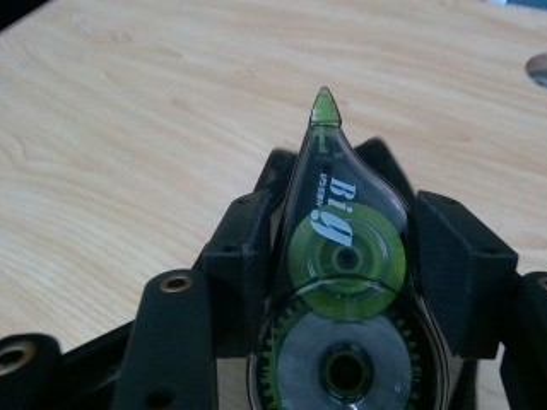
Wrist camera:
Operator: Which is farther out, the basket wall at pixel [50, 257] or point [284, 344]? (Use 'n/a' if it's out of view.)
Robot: n/a
Operator: How much distance lies between point [431, 388] and the wooden table at pixel [113, 128], point to point (cm)? (Use 'n/a' if it's out of view.)
Robot: 32.1 cm
Operator: Depth of point [470, 24] from the viewer (cm)?
Robot: 33.1 cm
Operator: How far away from the viewer does point [224, 325] sit (cm)?
Robot: 7.3 cm
